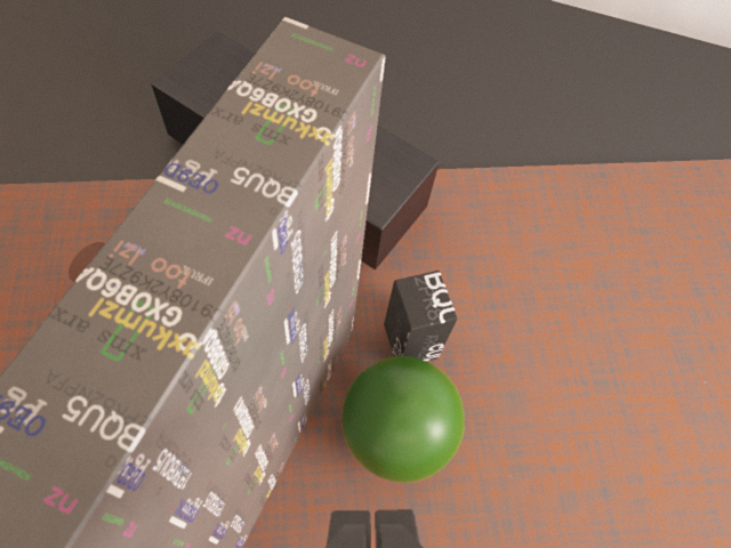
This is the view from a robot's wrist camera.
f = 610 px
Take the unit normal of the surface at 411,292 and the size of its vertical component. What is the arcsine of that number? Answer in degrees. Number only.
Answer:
90
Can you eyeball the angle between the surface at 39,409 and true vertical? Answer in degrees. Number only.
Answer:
90
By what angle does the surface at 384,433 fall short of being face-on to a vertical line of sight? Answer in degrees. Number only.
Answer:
37
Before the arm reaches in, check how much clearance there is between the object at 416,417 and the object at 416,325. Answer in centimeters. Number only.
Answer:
0.6
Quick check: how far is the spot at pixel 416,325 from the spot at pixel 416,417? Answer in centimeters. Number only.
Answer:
4.9
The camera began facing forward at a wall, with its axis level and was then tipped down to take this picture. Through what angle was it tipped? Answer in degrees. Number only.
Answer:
62
